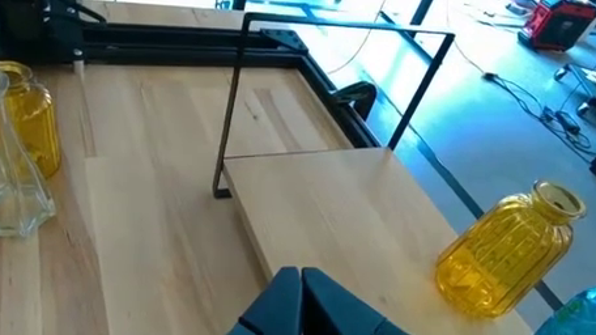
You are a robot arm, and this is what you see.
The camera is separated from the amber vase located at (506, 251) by 30.4 centimetres.
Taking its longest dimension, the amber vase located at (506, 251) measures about 11.7 centimetres.
